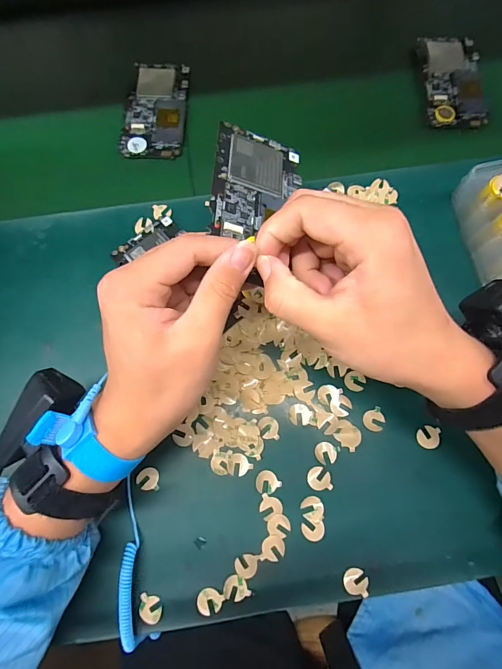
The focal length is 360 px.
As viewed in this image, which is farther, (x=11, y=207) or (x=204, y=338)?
(x=11, y=207)

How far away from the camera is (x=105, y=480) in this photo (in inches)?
8.71

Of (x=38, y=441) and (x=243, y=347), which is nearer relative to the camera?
(x=38, y=441)

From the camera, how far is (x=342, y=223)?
0.19m

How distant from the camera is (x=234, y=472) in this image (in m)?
0.29

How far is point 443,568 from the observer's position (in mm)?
272

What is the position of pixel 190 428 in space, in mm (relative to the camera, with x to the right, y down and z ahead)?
(-49, 78, 300)

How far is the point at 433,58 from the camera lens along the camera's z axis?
0.39 metres

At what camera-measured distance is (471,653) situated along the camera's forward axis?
0.39m

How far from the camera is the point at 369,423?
30.0 centimetres

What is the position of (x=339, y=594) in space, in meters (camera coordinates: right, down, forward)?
(0.065, 0.191, 0.268)

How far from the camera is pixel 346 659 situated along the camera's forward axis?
1.319ft

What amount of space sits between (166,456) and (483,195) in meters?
0.34

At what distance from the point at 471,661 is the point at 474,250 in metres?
0.42

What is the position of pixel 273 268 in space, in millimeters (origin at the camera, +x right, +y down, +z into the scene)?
(13, -38, 208)

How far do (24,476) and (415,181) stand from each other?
0.39 metres

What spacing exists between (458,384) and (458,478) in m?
0.13

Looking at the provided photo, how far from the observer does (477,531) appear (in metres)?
0.28

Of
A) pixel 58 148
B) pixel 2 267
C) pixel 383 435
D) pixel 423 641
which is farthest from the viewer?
pixel 58 148

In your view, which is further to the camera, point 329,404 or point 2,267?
point 2,267

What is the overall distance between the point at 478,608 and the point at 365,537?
0.28 meters

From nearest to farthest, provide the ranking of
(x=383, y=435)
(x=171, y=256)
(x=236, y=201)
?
(x=171, y=256) < (x=236, y=201) < (x=383, y=435)

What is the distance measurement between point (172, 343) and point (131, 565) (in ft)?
0.59
